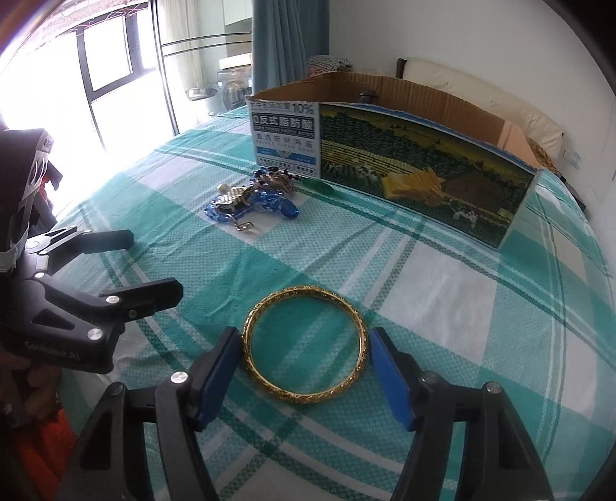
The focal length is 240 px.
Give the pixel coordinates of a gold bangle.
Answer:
(304, 345)

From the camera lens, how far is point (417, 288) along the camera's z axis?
14.2cm

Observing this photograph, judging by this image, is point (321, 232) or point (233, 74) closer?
point (321, 232)

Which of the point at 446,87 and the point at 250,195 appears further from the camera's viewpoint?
the point at 446,87

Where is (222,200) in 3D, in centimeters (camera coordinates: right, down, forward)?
(-7.1, -5.8, 19.4)

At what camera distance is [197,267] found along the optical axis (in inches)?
6.30

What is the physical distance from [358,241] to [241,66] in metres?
2.723

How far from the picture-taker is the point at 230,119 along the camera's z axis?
1.333 feet

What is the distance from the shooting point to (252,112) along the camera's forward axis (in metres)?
0.203

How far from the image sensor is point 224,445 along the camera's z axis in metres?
0.087

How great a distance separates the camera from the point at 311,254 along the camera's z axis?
0.163 meters

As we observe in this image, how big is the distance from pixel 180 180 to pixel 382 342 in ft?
0.898

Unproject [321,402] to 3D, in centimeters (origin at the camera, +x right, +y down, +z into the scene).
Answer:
(0.9, 6.6, 10.2)

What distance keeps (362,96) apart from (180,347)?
34.1cm

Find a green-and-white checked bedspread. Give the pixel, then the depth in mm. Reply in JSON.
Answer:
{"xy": [442, 293], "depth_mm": 139}

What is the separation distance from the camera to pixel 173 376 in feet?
0.230

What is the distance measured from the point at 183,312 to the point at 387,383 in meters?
0.124

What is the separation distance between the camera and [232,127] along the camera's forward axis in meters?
0.365

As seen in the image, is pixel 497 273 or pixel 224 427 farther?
pixel 497 273
